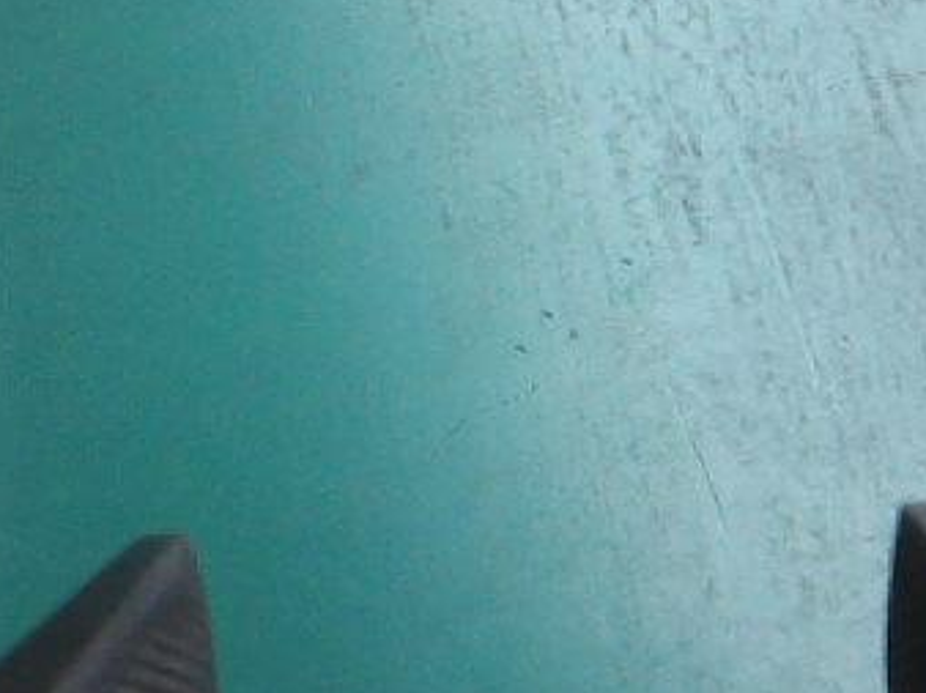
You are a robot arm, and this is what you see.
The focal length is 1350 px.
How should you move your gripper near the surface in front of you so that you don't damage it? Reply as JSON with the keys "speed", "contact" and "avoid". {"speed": "slow", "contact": "light, or none if possible", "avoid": "dragging the fingertips across the surface"}
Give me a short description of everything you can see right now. A smooth teal-green surface fills nearly the whole view, with a pale glare on the right where many scuffs and scratches show up. The dark tips of my gripper poke in at the bottom left and the bottom right edge. I don't see any separate object lying on the surface.
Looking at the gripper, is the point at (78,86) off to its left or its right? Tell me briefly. Should be left.
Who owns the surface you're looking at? I can't tell from the photo.
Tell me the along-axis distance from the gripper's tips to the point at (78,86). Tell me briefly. 34.6 centimeters along the approach axis.
